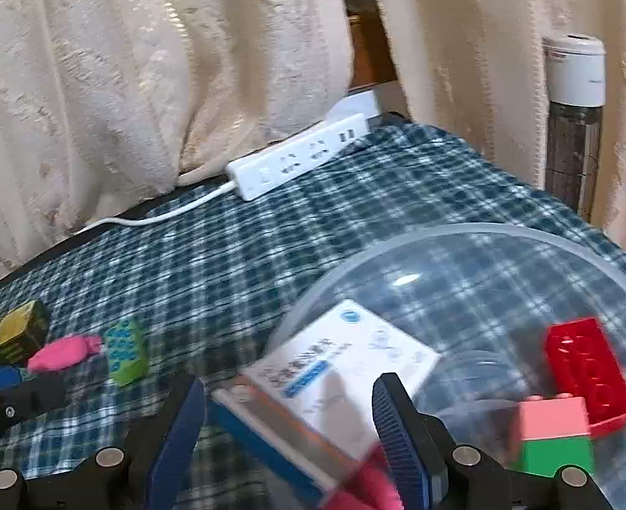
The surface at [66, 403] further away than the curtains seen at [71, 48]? no
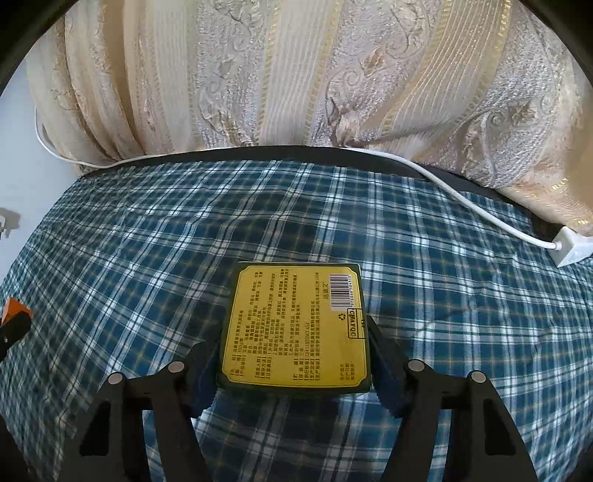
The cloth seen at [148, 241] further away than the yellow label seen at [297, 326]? yes
